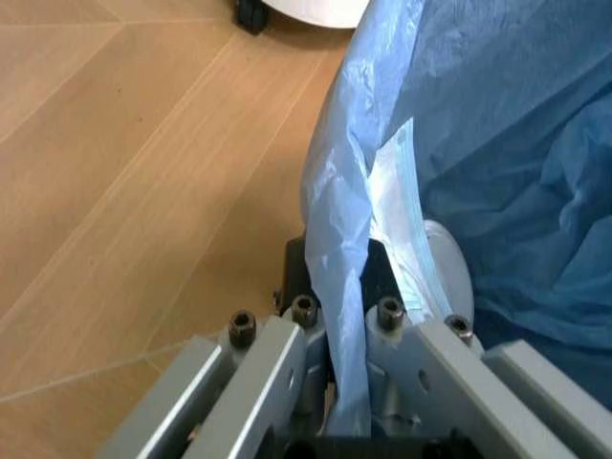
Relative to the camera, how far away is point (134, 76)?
0.480 m

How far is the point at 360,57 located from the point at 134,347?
1.255ft

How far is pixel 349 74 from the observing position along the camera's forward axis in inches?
3.55

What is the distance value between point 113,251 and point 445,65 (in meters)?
0.404

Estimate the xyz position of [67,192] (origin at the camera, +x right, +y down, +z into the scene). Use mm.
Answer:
(-314, -37, 407)

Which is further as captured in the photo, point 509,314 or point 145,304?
point 145,304

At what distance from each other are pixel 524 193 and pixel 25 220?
532 mm

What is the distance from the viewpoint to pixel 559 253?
201mm

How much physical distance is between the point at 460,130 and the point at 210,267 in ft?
1.057

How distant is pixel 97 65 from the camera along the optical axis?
474 millimetres

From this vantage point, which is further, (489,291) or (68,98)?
(68,98)

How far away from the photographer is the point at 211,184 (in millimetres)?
451

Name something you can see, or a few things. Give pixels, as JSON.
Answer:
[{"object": "light-blue bag liner", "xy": [349, 287]}]

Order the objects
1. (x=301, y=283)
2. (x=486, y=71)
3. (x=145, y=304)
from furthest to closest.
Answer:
(x=145, y=304) → (x=486, y=71) → (x=301, y=283)

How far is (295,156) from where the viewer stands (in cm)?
49.2

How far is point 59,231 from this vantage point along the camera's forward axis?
0.391m

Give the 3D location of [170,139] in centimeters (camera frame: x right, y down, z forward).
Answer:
(-19.8, -10.1, 45.9)

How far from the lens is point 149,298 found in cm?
38.9
